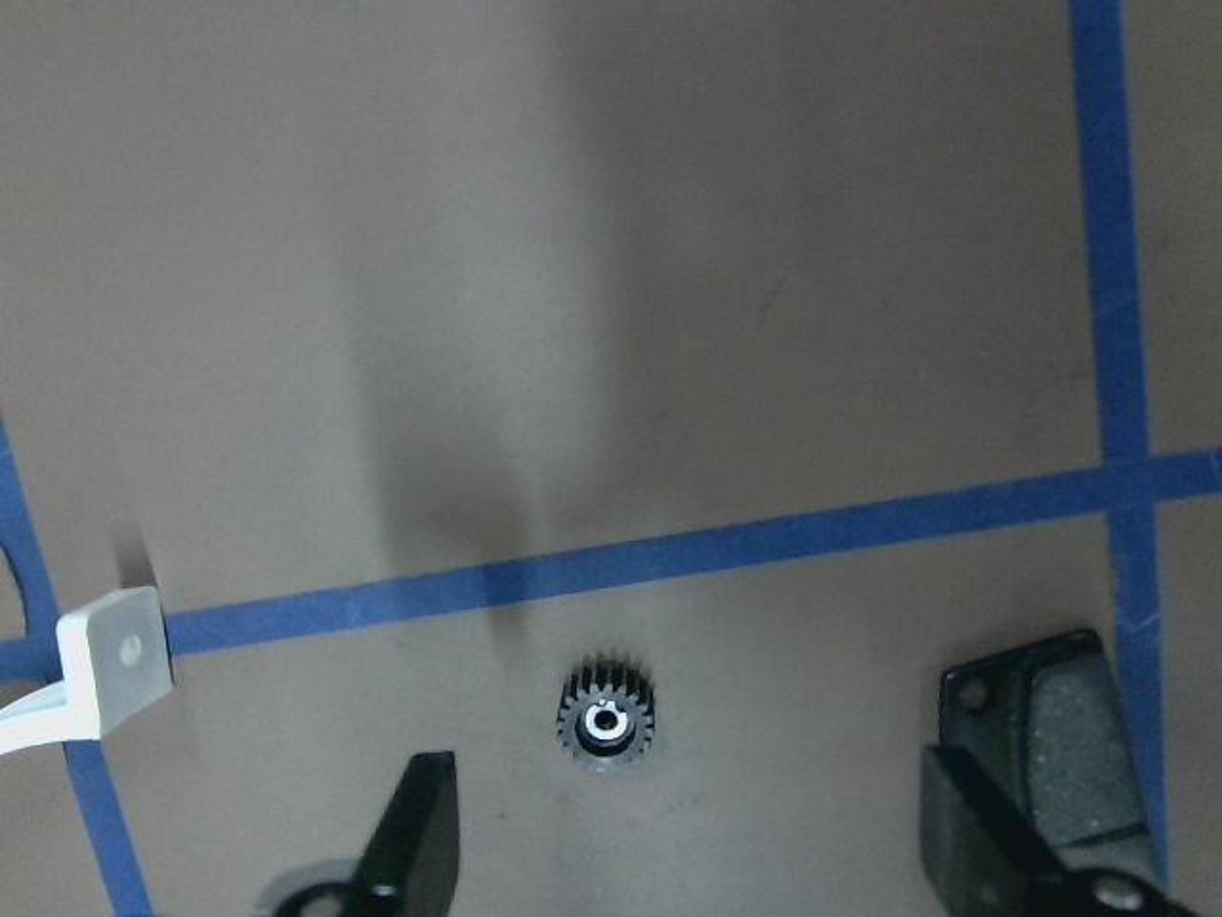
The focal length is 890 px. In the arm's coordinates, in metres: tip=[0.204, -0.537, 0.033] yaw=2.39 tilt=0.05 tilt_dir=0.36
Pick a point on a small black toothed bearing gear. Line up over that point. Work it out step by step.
Small black toothed bearing gear: pixel (604, 717)
Going straight down, the gripper lands at: (675, 688)
Gap right in the picture ~ -0.016 m
Gap up in the picture ~ -0.005 m
Picture right, in the arm's axes = (cos(yaw), sin(yaw)) = (cos(2.39), sin(2.39)) = (-0.731, 0.683)
Picture up, in the arm's axes = (-sin(yaw), cos(yaw)) = (-0.683, -0.731)
Move = gap right * picture right + gap up * picture up = -0.016 * (-0.731, 0.683) + (-0.005) * (-0.683, -0.731) = (0.015, -0.007) m
Goal = tip + move = (0.204, -0.537) + (0.015, -0.007) = (0.219, -0.544) m
Length of the move = sqrt(0.015**2 + (-0.007)**2) = 0.017 m
Lined up to begin with (within 0.02 m)? 0.017 < 0.02, so yes
